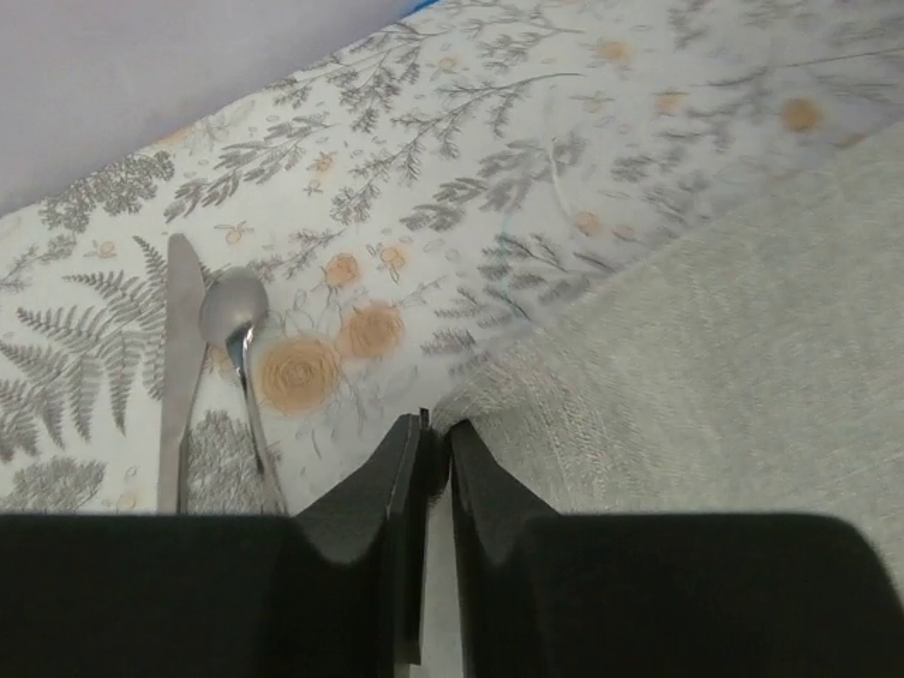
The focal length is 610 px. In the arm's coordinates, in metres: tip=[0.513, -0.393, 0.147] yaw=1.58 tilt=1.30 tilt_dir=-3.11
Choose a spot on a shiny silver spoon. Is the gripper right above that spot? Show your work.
Shiny silver spoon: pixel (232, 304)
Going straight down, the gripper lands at: (468, 506)
Error right in the picture ~ -0.116 m
Error up in the picture ~ 0.099 m
Picture right, in the arm's axes = (cos(yaw), sin(yaw)) = (cos(1.58), sin(1.58)) = (-0.009, 1.000)
Picture up, in the arm's axes = (-sin(yaw), cos(yaw)) = (-1.000, -0.009)
Move = error right * picture right + error up * picture up = -0.116 * (-0.009, 1.000) + 0.099 * (-1.000, -0.009) = (-0.098, -0.117) m
Target = tip + move = (0.513, -0.393) + (-0.098, -0.117) = (0.415, -0.510) m
Length of the move = sqrt((-0.098)**2 + (-0.117)**2) = 0.153 m
Lined up (within 0.02 m)? 0.153 >= 0.02, so no
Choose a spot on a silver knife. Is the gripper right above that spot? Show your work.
Silver knife: pixel (185, 283)
Going straight down, the gripper lands at: (468, 506)
Error right in the picture ~ -0.146 m
Error up in the picture ~ 0.115 m
Picture right, in the arm's axes = (cos(yaw), sin(yaw)) = (cos(1.58), sin(1.58)) = (-0.009, 1.000)
Picture up, in the arm's axes = (-sin(yaw), cos(yaw)) = (-1.000, -0.009)
Move = error right * picture right + error up * picture up = -0.146 * (-0.009, 1.000) + 0.115 * (-1.000, -0.009) = (-0.114, -0.147) m
Target = tip + move = (0.513, -0.393) + (-0.114, -0.147) = (0.399, -0.540) m
Length of the move = sqrt((-0.114)**2 + (-0.147)**2) = 0.186 m
Lined up (within 0.02 m)? 0.186 >= 0.02, so no
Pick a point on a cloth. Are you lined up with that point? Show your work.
Cloth: pixel (793, 370)
Going straight down, the gripper lands at: (468, 506)
Error right in the picture ~ 0.123 m
Error up in the picture ~ 0.039 m
Picture right, in the arm's axes = (cos(yaw), sin(yaw)) = (cos(1.58), sin(1.58)) = (-0.009, 1.000)
Picture up, in the arm's axes = (-sin(yaw), cos(yaw)) = (-1.000, -0.009)
Move = error right * picture right + error up * picture up = 0.123 * (-0.009, 1.000) + 0.039 * (-1.000, -0.009) = (-0.040, 0.123) m
Target = tip + move = (0.513, -0.393) + (-0.040, 0.123) = (0.473, -0.270) m
Length of the move = sqrt((-0.040)**2 + 0.123**2) = 0.129 m
Lined up (within 0.02 m)? 0.129 >= 0.02, so no
